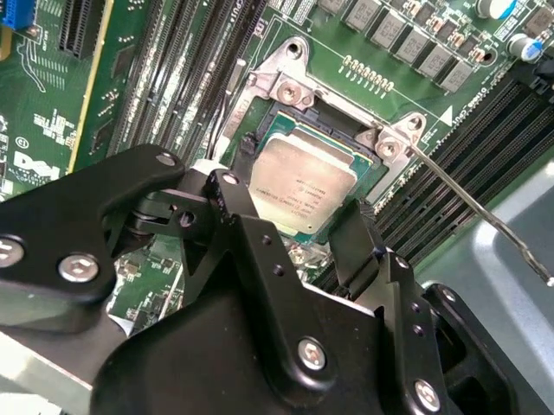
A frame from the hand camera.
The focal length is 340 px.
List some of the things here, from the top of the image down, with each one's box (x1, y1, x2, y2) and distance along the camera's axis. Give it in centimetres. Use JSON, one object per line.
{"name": "green expansion card", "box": [0, 0, 554, 333], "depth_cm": 12.9}
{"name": "black memory slot", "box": [183, 0, 267, 165], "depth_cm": 11.6}
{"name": "cylindrical capacitor", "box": [508, 34, 543, 62], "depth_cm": 11.3}
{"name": "metal CPU socket bracket", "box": [216, 36, 426, 202], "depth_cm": 12.2}

